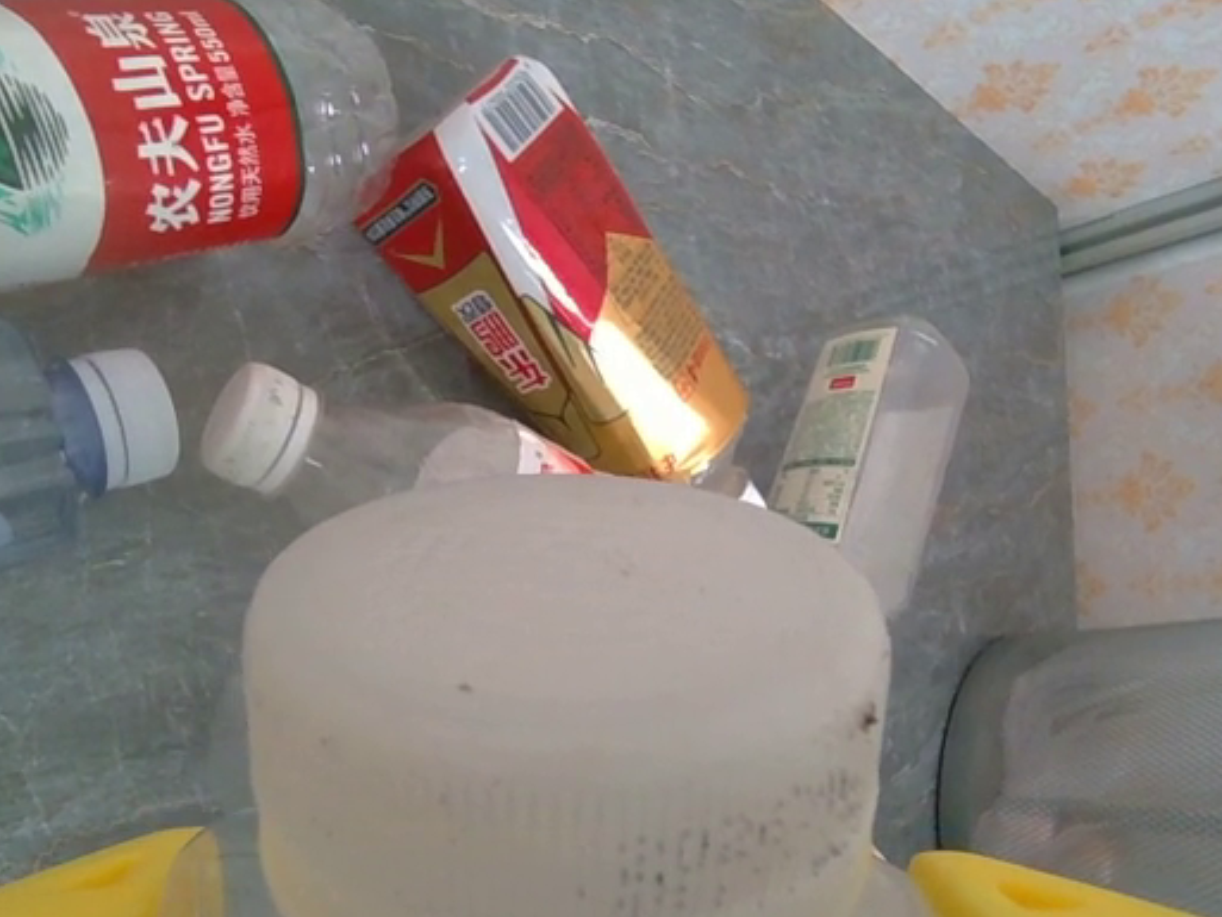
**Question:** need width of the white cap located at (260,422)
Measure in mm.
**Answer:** 25 millimeters

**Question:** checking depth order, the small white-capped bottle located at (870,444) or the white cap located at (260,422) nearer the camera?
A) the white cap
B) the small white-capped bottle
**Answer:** A

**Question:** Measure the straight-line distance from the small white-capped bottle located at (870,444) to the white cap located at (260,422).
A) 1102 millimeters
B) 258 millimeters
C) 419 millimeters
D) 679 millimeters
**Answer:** B

